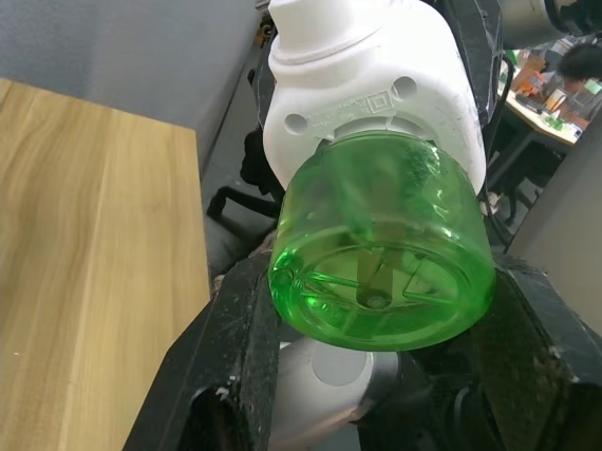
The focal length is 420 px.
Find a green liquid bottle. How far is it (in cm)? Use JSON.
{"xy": [381, 266], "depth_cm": 7.3}
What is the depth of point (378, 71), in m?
0.088
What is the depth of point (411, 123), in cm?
9.2
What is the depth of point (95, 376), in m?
0.253
